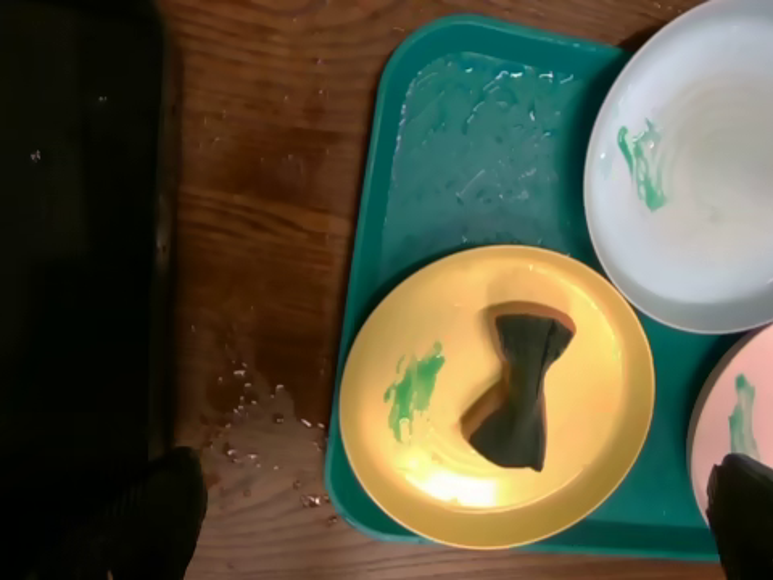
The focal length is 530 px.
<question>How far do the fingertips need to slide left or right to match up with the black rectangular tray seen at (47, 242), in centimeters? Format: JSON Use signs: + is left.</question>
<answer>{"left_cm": 21.5}</answer>
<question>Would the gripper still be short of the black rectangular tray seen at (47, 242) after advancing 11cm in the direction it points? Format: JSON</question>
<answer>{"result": true}</answer>
